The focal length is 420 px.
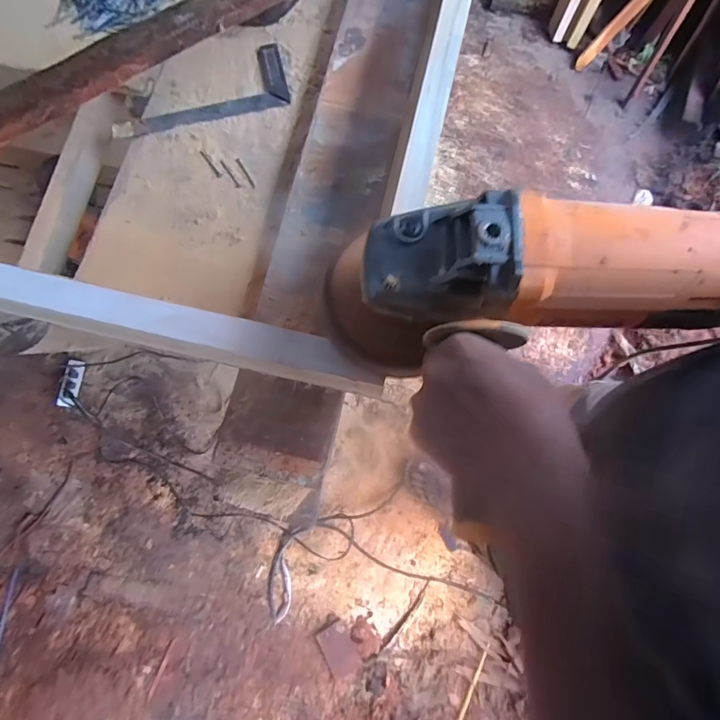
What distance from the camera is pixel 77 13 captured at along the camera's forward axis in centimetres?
64.1

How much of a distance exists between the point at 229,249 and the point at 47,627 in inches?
51.24

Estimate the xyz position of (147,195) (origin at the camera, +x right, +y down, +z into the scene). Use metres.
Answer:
(-0.283, -0.219, 0.563)

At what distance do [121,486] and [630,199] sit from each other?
196.5cm

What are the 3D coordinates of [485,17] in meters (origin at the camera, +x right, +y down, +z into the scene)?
(0.501, -1.363, 1.678)

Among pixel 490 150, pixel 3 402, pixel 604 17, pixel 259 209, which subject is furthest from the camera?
pixel 604 17

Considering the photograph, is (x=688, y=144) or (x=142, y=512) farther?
(x=688, y=144)

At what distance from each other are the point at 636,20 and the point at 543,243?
193.6 cm

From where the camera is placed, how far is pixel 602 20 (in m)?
1.835

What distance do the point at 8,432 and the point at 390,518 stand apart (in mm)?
1203

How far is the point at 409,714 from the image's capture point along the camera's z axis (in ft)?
3.668

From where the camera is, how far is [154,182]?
0.569m

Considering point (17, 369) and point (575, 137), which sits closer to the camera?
point (17, 369)

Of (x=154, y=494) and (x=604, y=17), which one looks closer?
(x=154, y=494)

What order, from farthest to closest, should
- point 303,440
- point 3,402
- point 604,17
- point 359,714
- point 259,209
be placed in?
point 604,17 > point 3,402 > point 359,714 > point 259,209 > point 303,440

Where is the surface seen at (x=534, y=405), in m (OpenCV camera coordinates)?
(0.098, 0.026, 0.236)

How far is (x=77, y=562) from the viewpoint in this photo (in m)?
1.197

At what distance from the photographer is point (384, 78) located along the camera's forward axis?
1.862 feet

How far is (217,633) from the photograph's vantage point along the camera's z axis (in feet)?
3.864

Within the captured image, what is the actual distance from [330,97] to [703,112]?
1.689m

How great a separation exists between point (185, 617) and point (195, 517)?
270 millimetres

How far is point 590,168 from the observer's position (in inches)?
60.22

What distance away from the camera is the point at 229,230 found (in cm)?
55.1
